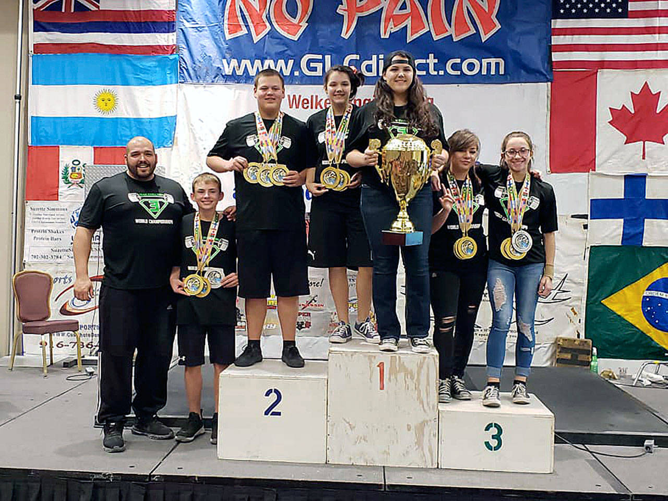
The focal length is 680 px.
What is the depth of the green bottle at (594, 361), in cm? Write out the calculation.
Edges: (593, 346), (594, 373)
Real size ≈ 21.7 cm
Apparent size = sqrt((594 - 593)^2 + (373 - 346)^2) = 27 px
Distance = focal length * real size / apparent size = 680 * 21.7 / 27 = 546.5 cm
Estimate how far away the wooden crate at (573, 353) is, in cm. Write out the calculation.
Edges: (554, 351), (592, 351)
Real size ≈ 31.2 cm
Apparent size = 592 - 554 = 38 px
Distance = focal length * real size / apparent size = 680 * 31.2 / 38 = 558.3 cm
